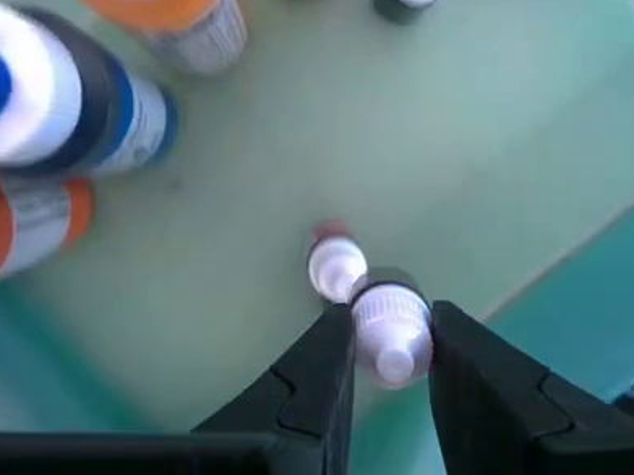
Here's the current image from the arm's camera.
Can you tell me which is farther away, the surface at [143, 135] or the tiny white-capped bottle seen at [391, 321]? surface at [143, 135]
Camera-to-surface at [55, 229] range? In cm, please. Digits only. 15.3
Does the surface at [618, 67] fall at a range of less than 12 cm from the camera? No.
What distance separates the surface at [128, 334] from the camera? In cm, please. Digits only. 19.0
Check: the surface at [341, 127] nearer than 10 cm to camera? No.
